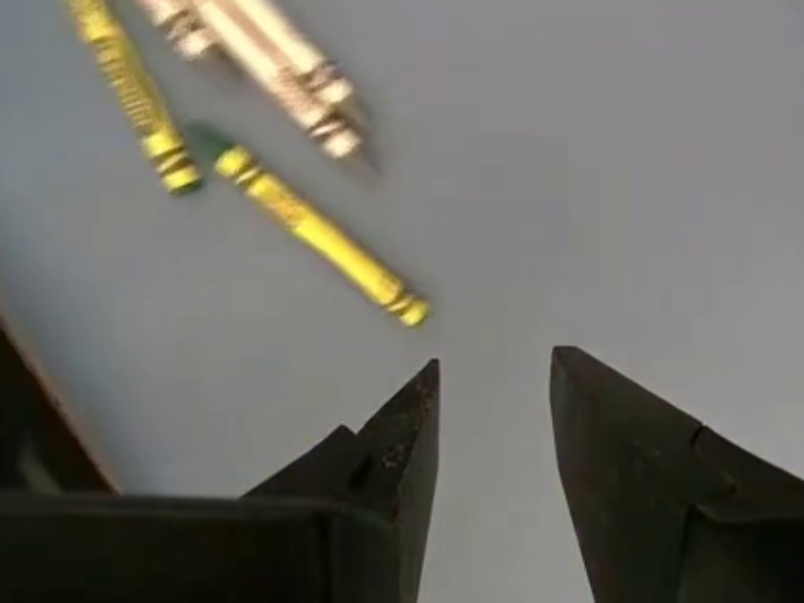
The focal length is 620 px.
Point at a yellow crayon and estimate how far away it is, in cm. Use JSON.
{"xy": [263, 188], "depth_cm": 18.5}
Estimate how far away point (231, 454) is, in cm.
21.9
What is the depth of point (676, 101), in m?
0.185
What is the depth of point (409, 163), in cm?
19.0
